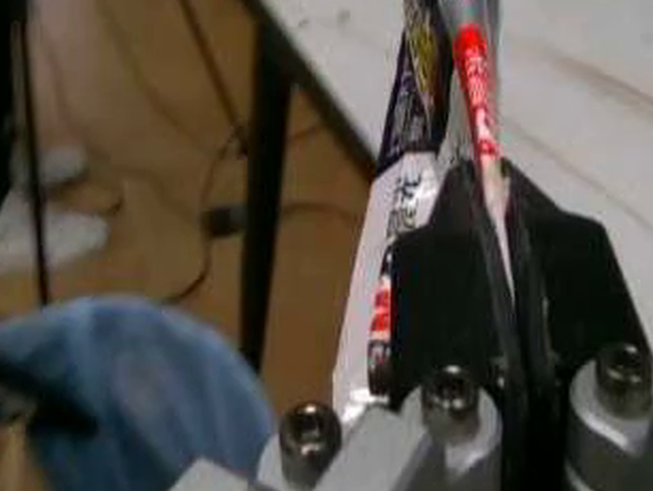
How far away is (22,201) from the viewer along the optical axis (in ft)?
5.052

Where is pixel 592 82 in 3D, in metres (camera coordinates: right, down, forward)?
(0.178, -0.082, 0.440)

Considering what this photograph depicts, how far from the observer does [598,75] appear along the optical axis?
0.445 meters

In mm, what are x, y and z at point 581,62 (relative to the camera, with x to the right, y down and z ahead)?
(177, -95, 457)

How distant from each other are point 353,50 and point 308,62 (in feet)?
0.105

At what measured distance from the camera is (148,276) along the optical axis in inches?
60.29

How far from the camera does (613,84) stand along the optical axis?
1.442ft

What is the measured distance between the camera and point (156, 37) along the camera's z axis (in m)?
2.226

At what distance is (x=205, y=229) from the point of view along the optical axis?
1.625m

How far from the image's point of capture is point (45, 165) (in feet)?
5.697

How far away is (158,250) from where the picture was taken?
1.586 m

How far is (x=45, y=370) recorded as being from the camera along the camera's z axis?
0.369 meters

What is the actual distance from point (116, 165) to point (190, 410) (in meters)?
1.518

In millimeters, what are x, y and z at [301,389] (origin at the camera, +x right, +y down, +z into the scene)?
(-40, 200, 1317)
